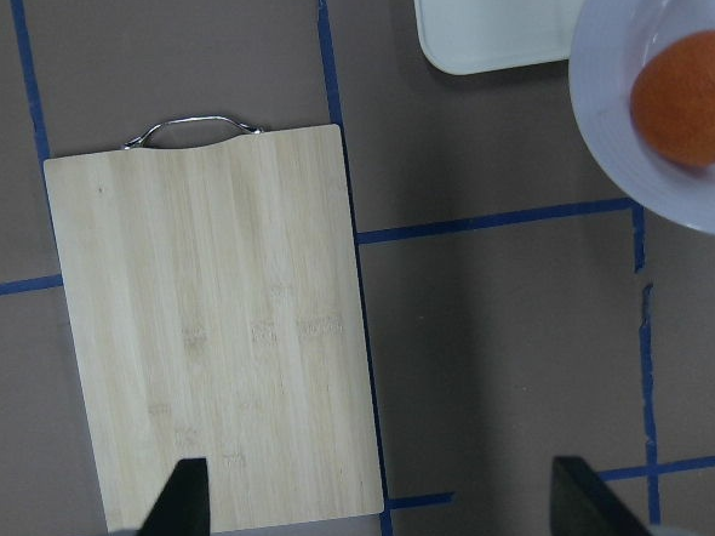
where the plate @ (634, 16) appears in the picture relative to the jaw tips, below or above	above
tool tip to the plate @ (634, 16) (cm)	37
